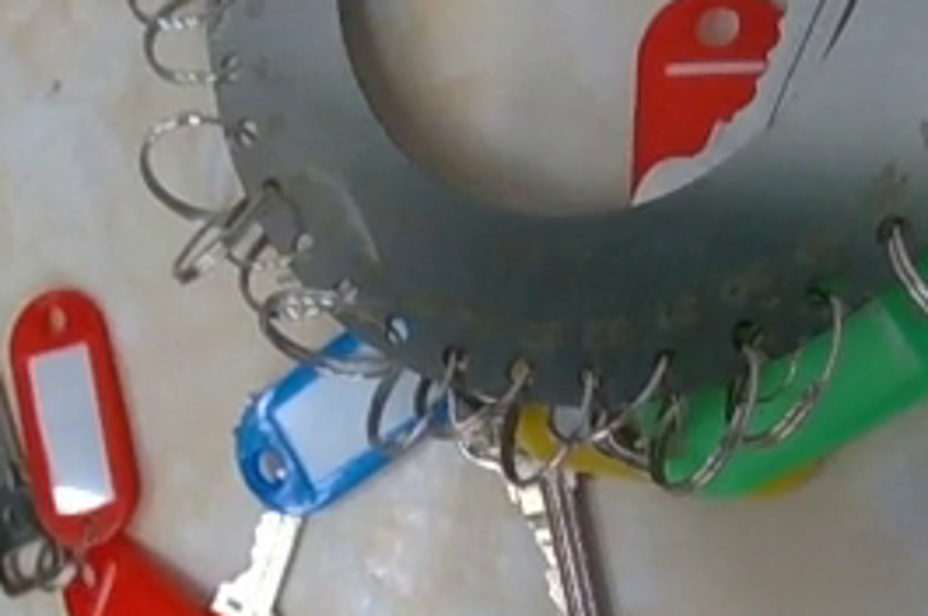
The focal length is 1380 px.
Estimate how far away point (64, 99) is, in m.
0.256
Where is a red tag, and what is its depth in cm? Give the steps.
Position in the image: (78, 439)
Edge pixels: (47, 292), (98, 542)
Size in pixels = √((98 − 47)² + (542 − 292)²) = 255 px
Physical size ≈ 4.8 cm
Depth = focal length × physical size / size in pixels = 1380 × 4.8 / 255 = 26.0 cm
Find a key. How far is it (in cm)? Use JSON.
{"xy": [15, 544], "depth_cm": 27.0}
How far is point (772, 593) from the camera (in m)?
0.200
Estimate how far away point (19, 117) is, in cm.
26.2
